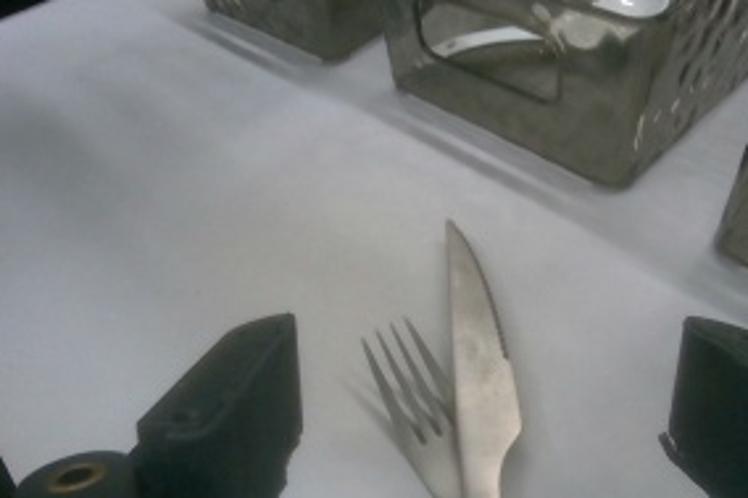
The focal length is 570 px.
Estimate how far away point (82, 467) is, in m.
0.07
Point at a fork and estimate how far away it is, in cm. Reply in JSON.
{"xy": [420, 417], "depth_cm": 19.2}
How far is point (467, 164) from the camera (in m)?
0.28
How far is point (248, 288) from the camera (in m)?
0.24
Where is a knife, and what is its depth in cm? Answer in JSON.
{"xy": [485, 404], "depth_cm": 18.4}
